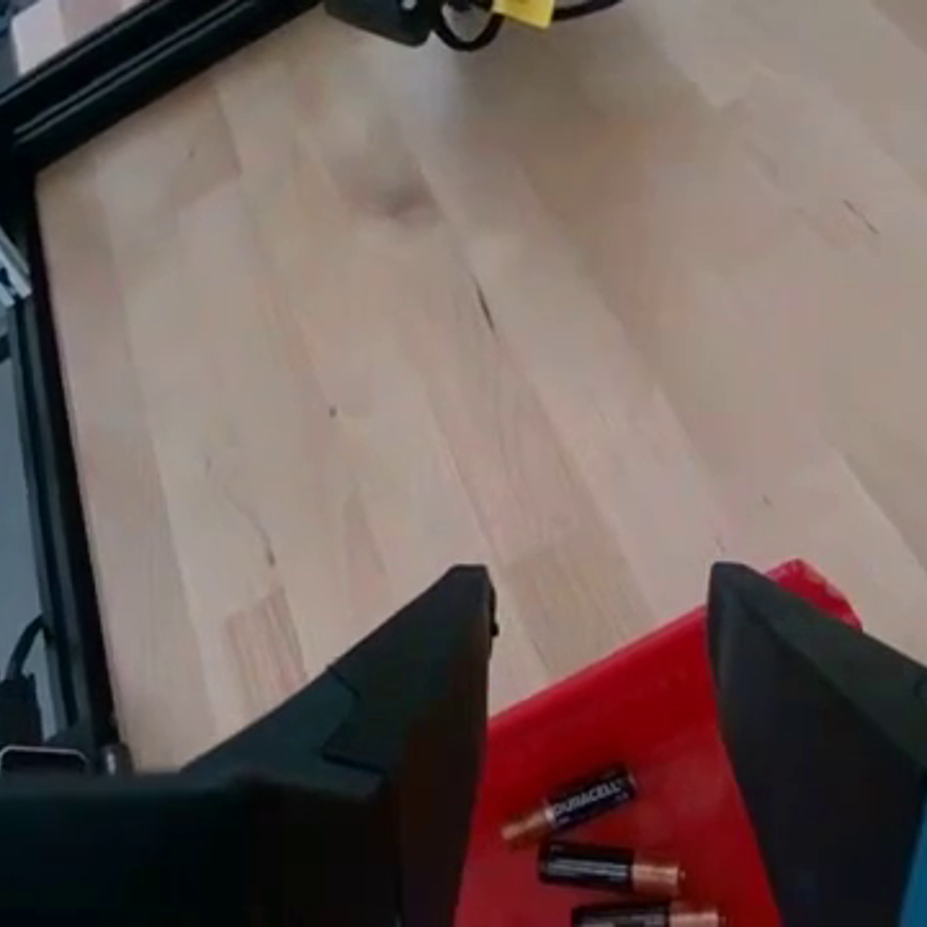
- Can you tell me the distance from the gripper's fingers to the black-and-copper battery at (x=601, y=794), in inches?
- ~8.0 inches
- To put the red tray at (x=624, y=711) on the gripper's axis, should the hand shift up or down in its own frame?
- down
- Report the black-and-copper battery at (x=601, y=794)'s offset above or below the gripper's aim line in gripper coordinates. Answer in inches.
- 6.0 inches down
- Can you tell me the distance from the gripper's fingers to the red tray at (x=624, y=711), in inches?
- ~6.0 inches
